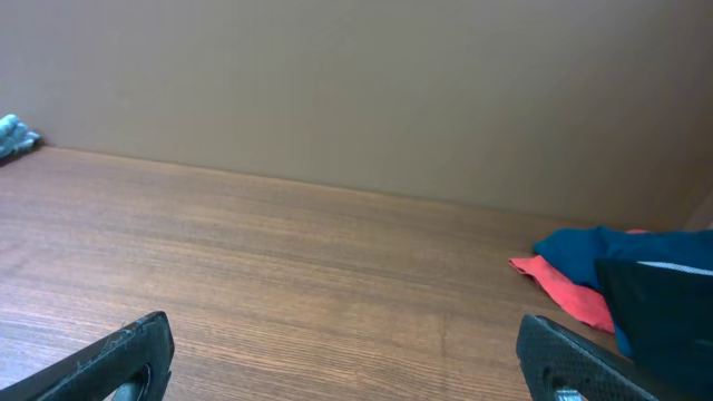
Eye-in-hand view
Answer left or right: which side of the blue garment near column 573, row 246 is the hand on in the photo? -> left
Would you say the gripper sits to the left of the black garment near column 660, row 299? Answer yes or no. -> Yes
